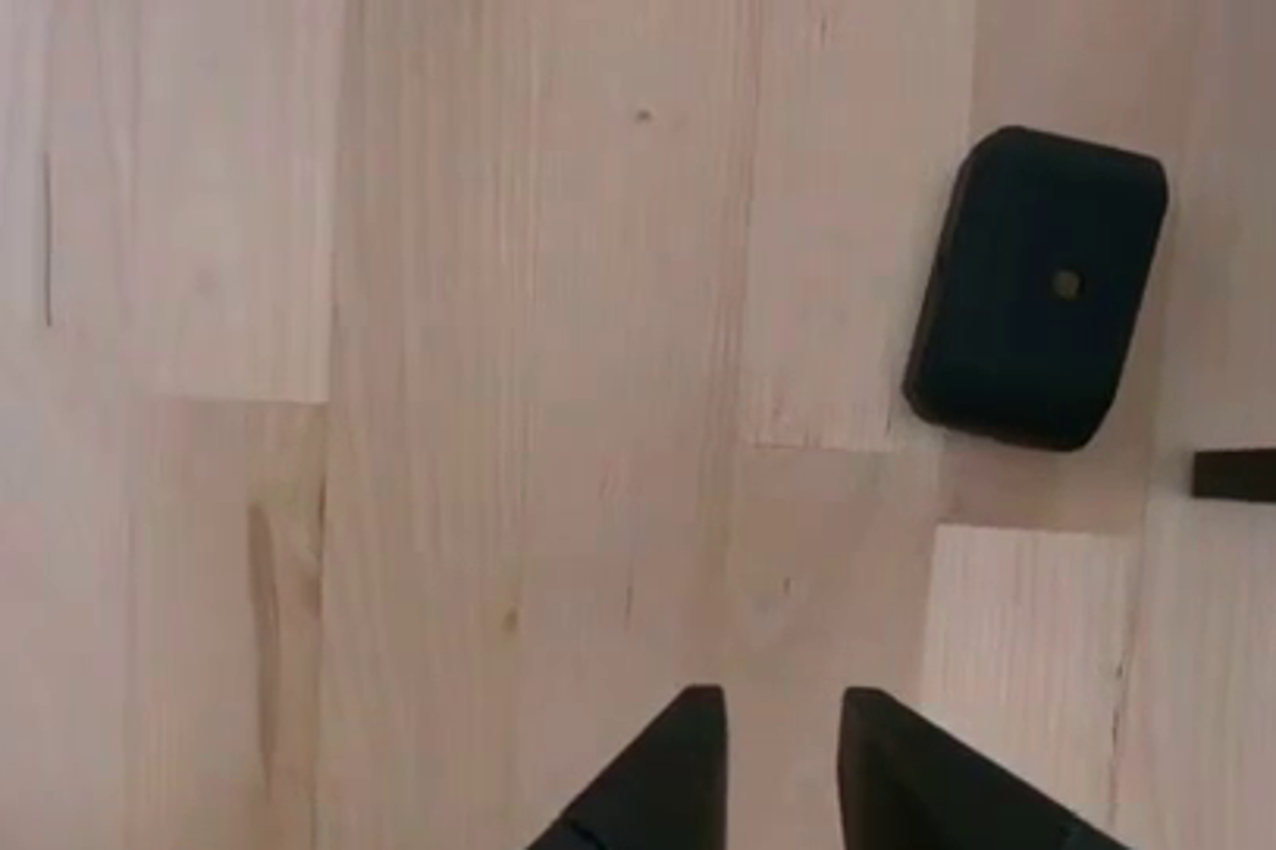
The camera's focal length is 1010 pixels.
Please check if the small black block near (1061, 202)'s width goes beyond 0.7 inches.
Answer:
yes
